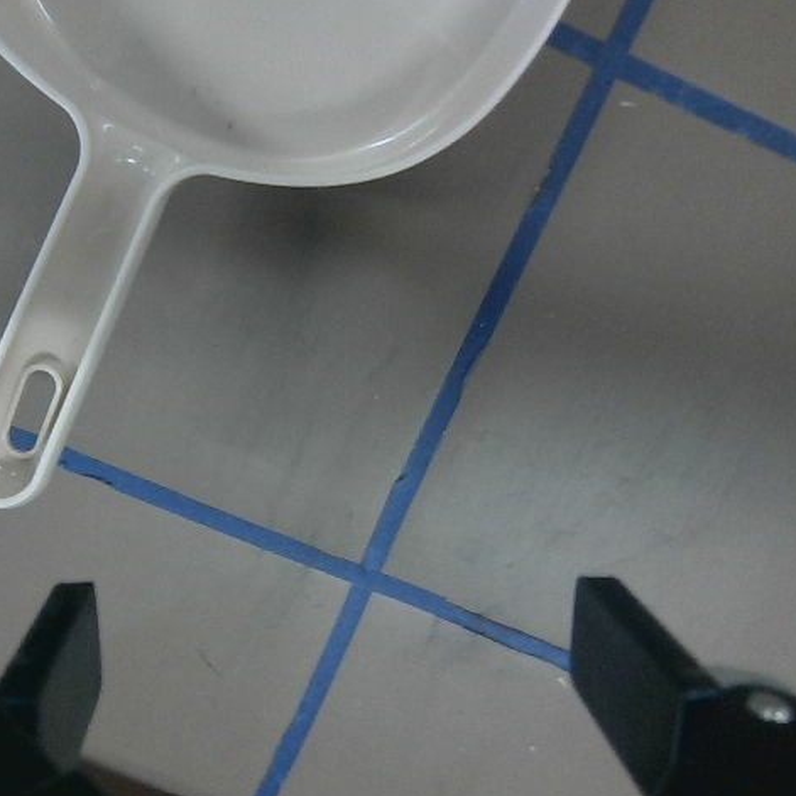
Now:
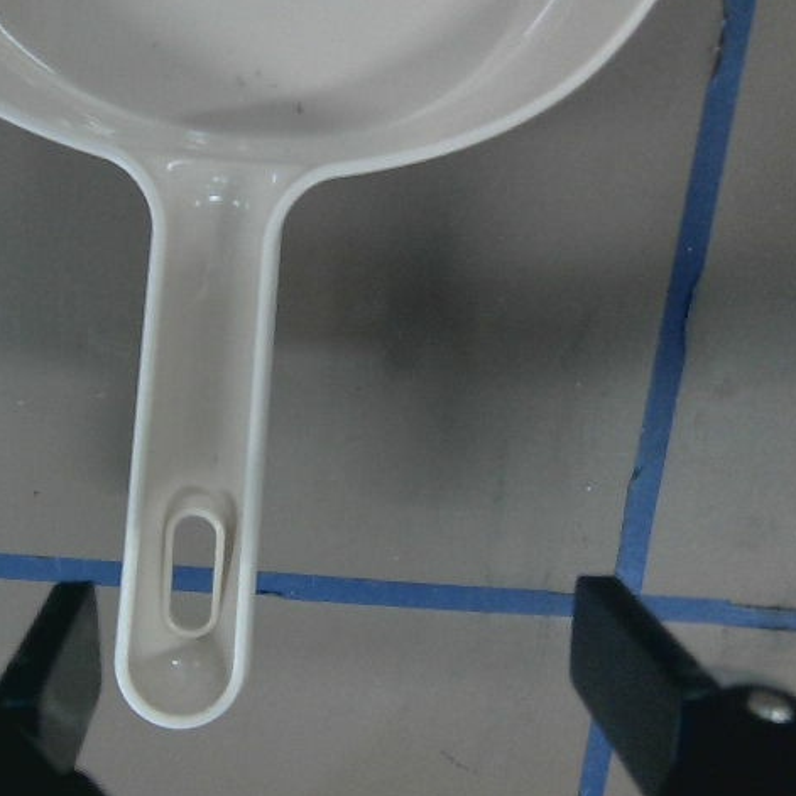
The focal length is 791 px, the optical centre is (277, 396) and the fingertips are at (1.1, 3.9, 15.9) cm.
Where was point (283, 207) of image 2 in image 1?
[173, 182]
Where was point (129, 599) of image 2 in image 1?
out of view
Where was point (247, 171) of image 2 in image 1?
[158, 149]
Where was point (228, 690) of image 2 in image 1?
[27, 489]
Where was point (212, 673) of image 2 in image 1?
[21, 481]
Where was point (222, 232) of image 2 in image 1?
[130, 186]
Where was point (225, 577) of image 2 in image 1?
[53, 422]
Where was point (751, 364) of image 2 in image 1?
[505, 422]
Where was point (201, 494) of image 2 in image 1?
[56, 361]
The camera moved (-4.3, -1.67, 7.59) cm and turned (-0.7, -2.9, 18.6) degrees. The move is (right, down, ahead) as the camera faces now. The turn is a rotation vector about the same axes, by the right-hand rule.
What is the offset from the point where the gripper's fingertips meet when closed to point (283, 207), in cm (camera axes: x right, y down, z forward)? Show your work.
In image 1: (173, 182)
Lens distortion: small
Corrected for the turn = (173, 182) rotated by (0.7, 2.9, -18.6) degrees = (149, 211)
Shift in x = 149 - 283 = -134 px
Pixels from centre = 149 - 277 = -128 px
Depth = (focal length · move right - pixels from centre · move ahead) / shift = (791 · (-4.3) - (-128) · 7.59) / (-134) = (-3401.3 - (-971.52)) / (-134) = -2429.78 / (-134) = 18.1 cm
Right of the camera = (x - centre x) · depth / focal length = (283 - 277) · 18.1 / 791 = 0.1 cm
Down from the camera = (y - centre y) · depth / focal length = (207 - 396) · 18.1 / 791 = -4.3 cm
Offset = (right, down, depth) - fingertips = (0.1, -4.3, 18.1) - (1.1, 3.9, 15.9) = (-1.0, -8.2, 2.2) cm
Would the fingertips close on that exact spot? no
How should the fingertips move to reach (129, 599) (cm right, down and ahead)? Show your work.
In image 1: out of view, so can't triangulate
Estimated depth ≈ 18.4 cm
Right of the camera = (x - centre x) · depth / focal length = (129 - 277) · 18.4 / 791 = -3.4 cm
Down from the camera = (y - centre y) · depth / focal length = (599 - 396) · 18.4 / 791 = 4.7 cm
Offset = (right, down, depth) - fingertips = (-3.4, 4.7, 18.4) - (1.1, 3.9, 15.9) = (-4.5, 0.8, 2.5) cm
Would the fingertips close on that exact spot? no
